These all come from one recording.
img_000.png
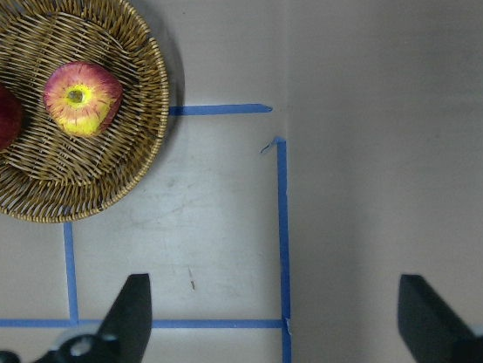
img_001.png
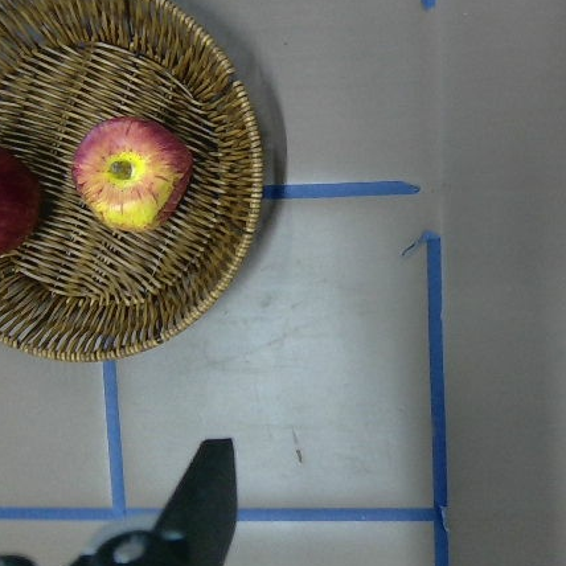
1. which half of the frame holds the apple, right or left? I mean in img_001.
left
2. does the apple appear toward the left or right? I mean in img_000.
left
